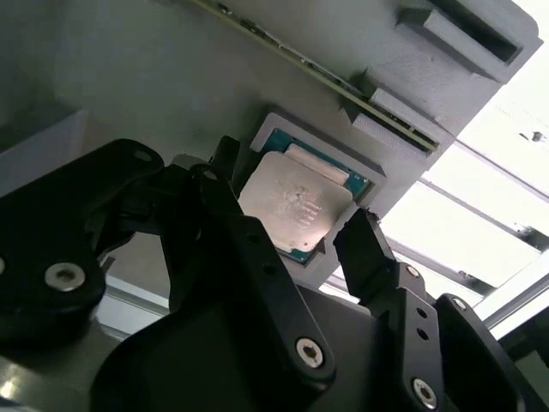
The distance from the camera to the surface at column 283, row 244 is 161mm.
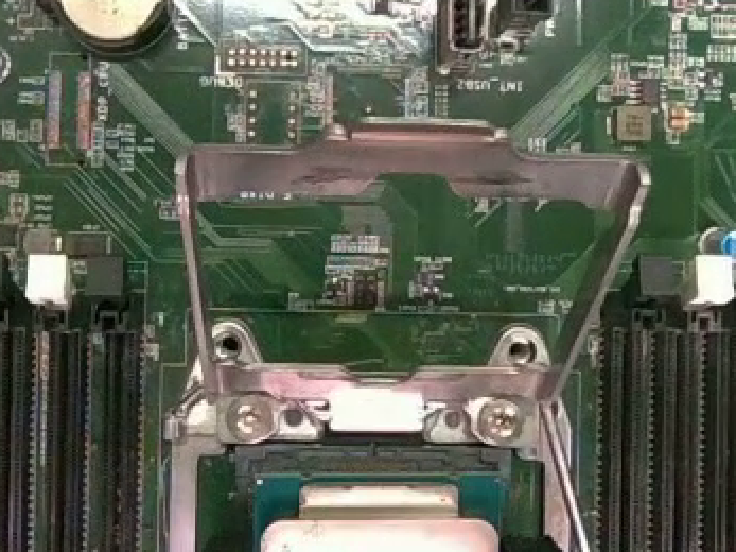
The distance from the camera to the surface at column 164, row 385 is 159mm.
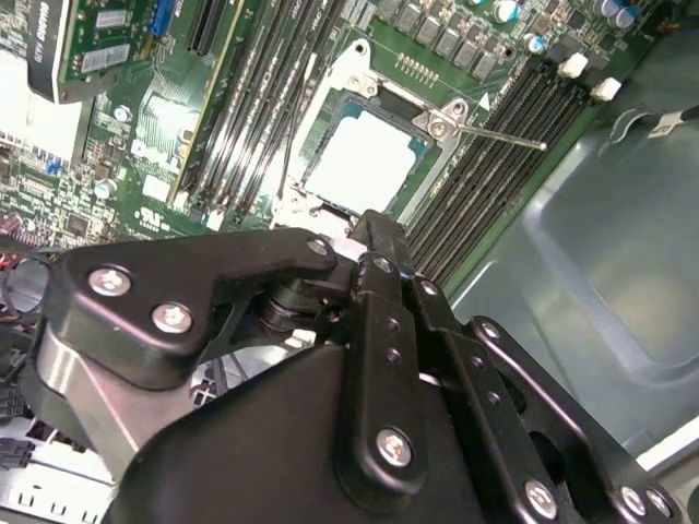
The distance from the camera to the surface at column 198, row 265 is 83mm.
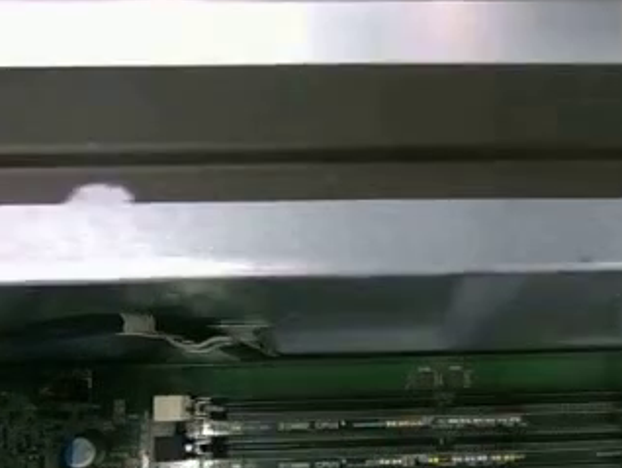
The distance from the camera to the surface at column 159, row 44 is 258mm.
